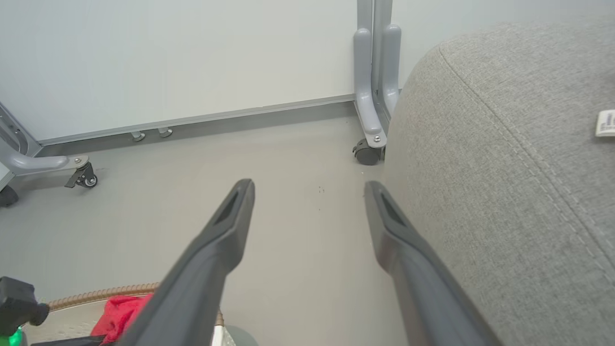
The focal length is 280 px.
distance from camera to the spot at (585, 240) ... 5 in
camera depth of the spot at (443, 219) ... 9 in
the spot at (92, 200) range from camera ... 27 in
